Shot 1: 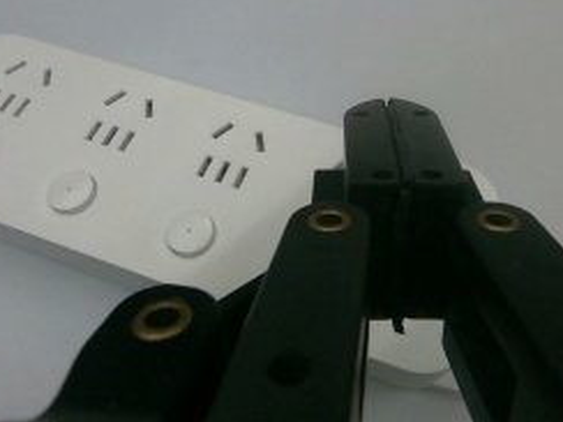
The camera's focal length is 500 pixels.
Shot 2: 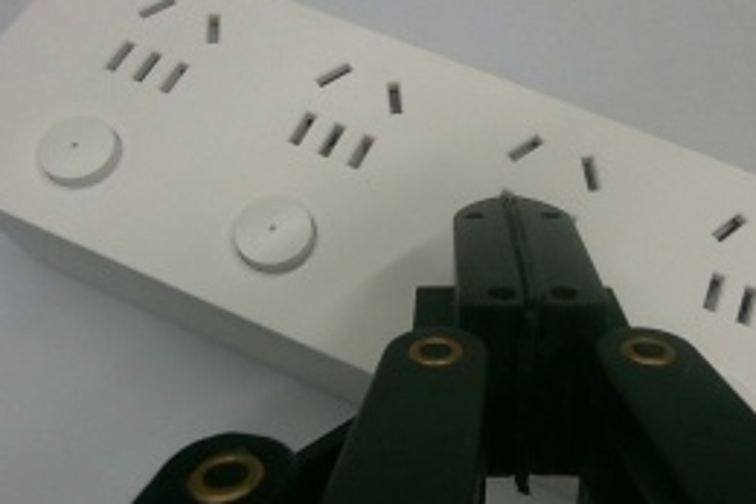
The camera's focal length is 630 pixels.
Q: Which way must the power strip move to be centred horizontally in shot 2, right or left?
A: Right
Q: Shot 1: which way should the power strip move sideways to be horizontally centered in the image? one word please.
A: Right
